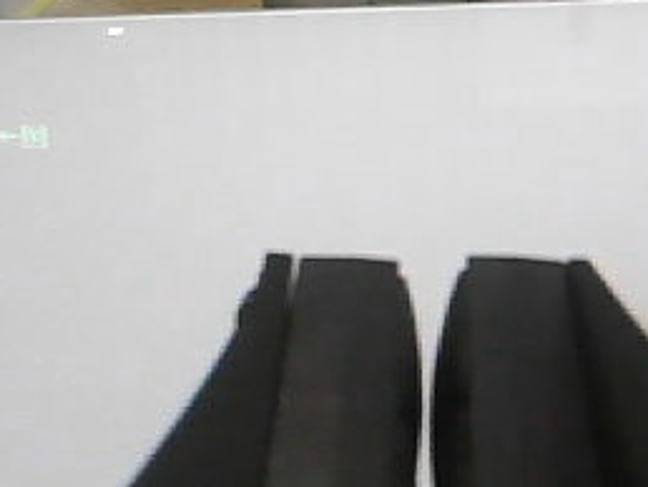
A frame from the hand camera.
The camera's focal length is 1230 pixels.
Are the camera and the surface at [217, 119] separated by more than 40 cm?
yes
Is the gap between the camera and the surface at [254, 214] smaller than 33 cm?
no
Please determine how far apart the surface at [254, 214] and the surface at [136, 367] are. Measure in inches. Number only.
5.2
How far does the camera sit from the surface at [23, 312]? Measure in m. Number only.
0.542
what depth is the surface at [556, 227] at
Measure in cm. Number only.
57.8
